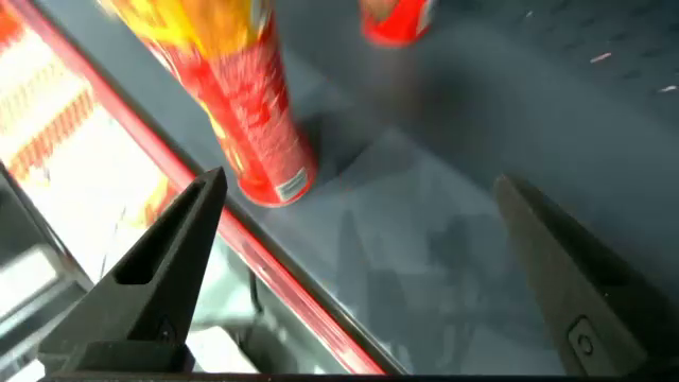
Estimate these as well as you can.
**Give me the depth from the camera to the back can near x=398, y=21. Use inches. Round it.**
13 inches

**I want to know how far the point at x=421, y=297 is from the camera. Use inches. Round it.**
10 inches

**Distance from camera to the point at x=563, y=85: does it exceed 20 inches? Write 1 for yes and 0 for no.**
0

